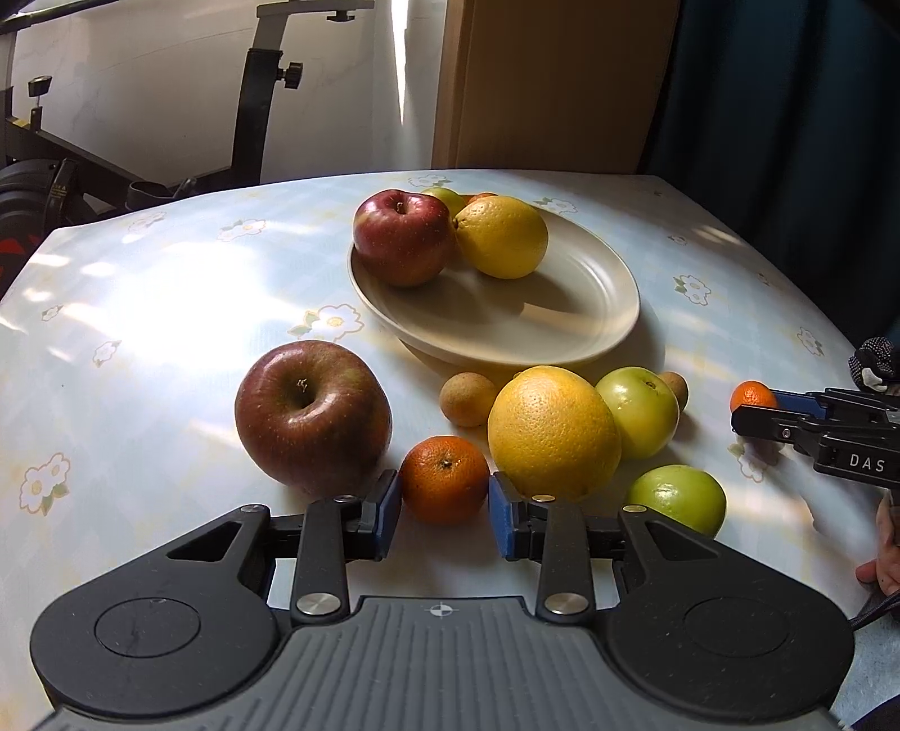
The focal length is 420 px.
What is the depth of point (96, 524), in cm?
15.1
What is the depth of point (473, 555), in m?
0.172
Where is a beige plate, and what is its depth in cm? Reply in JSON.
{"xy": [563, 332], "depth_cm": 26.5}
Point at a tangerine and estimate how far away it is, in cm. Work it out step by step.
Location: (445, 479)
Endpoints: (444, 436), (444, 526)
Apparent size = 526 − 436 = 90 px
Real size ≈ 3.4 cm
Depth = focal length × real size ÷ apparent size = 420 × 3.4 ÷ 90 = 15.9 cm
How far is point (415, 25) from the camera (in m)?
0.502
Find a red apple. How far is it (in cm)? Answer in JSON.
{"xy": [403, 237], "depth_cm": 23.5}
